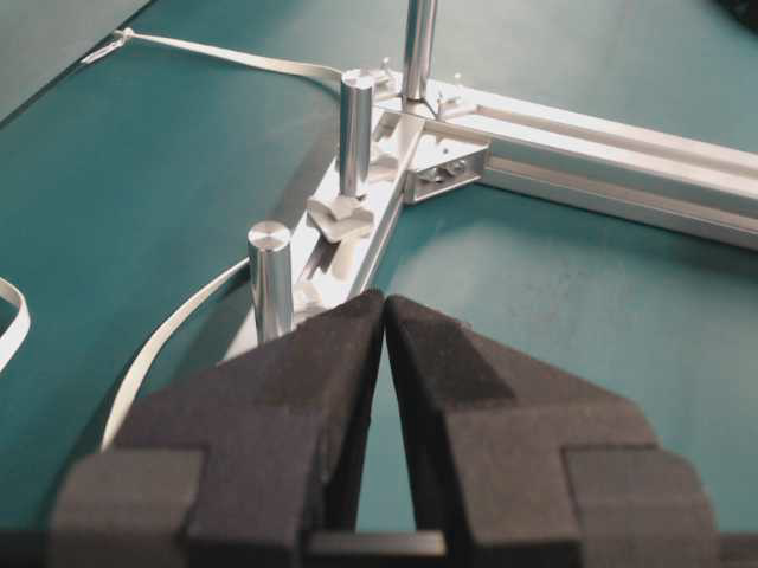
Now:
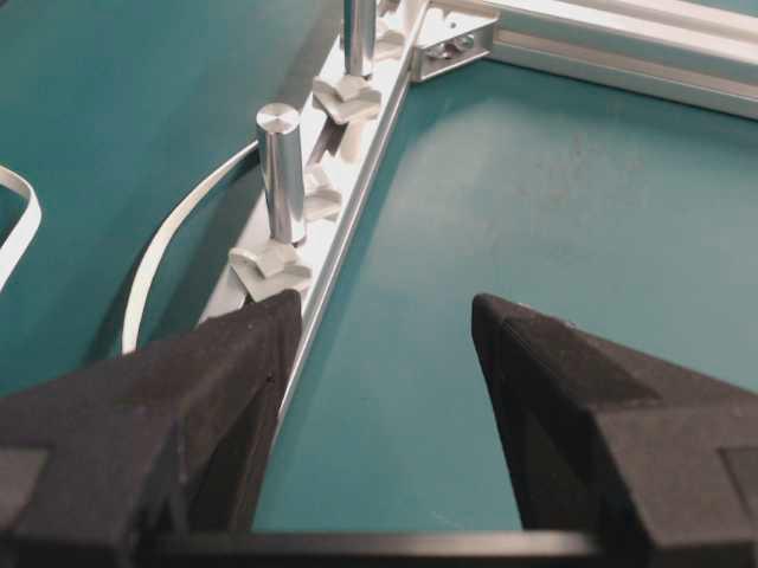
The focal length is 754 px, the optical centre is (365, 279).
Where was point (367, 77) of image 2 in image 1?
[361, 198]
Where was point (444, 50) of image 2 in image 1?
[437, 174]
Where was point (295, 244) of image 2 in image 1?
hidden
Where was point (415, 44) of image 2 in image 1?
[408, 168]
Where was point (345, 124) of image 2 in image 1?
[337, 243]
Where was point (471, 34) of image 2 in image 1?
[463, 160]
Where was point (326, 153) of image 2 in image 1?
[317, 270]
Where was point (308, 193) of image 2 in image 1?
[297, 309]
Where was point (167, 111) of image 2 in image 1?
[163, 226]
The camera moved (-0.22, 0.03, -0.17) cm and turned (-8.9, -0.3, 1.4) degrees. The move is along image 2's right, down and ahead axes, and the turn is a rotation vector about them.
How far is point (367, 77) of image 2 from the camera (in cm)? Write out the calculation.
Same point in image 1: (361, 198)
Lens distortion: small
Without the rotation = (361, 198) rotated by (8.9, 0.3, -1.4) degrees = (361, 77)
Parallax in x = 361 - 367 = -6 px, too small to triangulate
Depth by eye ~ 26.6 cm
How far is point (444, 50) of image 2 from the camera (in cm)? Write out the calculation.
Same point in image 1: (437, 174)
Lens distortion: small
Without the rotation = (437, 174) rotated by (8.9, 0.3, -1.4) degrees = (439, 49)
Parallax in x = 439 - 444 = -5 px, too small to triangulate
Depth by eye ~ 30.4 cm
